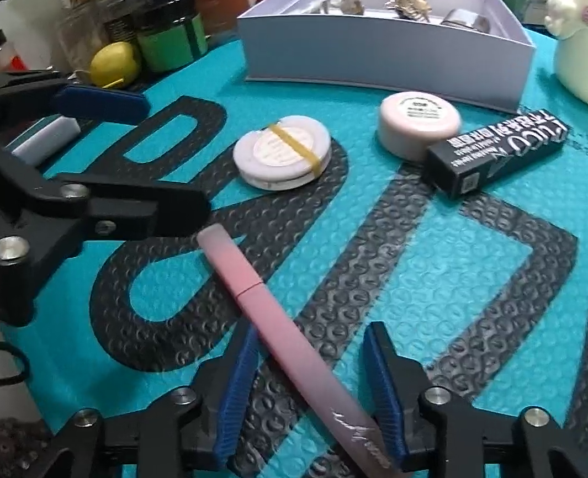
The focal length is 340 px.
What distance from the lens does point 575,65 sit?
0.639 ft

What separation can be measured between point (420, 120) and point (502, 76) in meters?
0.091

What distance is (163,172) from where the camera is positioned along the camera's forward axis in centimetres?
20.1

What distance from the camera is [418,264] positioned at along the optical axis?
141 millimetres

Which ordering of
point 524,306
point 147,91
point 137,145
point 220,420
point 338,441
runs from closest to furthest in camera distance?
point 220,420 < point 338,441 < point 524,306 < point 137,145 < point 147,91

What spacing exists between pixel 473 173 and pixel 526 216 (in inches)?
1.54

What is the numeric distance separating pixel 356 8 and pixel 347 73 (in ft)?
0.415

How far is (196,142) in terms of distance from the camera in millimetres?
216

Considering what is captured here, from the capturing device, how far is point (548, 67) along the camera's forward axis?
25.0cm

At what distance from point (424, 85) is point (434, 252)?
14.0 centimetres

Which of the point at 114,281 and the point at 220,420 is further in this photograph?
the point at 114,281

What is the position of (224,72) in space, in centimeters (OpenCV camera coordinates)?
(-6.5, -15.2, 28.1)

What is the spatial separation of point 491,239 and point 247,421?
0.134 m

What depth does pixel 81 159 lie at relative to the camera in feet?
0.764

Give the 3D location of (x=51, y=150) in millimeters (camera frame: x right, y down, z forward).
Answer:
(-226, -81, 248)

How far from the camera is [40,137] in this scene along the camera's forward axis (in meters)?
0.235

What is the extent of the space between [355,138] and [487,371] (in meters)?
0.147

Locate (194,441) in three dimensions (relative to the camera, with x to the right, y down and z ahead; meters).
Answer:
(-0.023, 0.045, 0.064)

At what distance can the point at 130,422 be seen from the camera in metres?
0.068

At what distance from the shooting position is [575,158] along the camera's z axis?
0.554 feet

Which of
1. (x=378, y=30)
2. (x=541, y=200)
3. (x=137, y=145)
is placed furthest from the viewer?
(x=137, y=145)

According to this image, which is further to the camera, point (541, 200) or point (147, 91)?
point (147, 91)

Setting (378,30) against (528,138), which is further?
(378,30)
